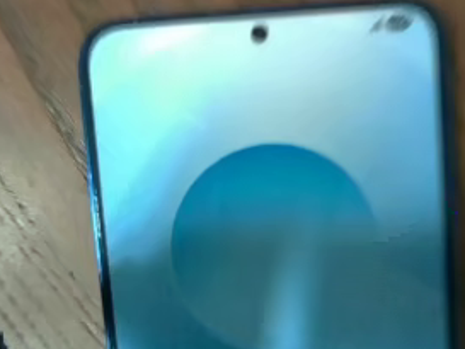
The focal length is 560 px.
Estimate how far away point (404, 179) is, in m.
0.121
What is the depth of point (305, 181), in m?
0.121
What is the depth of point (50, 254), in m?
0.127
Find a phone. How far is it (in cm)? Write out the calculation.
Location: (269, 114)
Opposite edges: (99, 258), (451, 249)
Size in pixels = √((451 - 99)² + (258 - 249)²) = 352 px
Physical size ≈ 7.9 cm
Depth = focal length × physical size / size in pixels = 560 × 7.9 / 352 = 12.6 cm
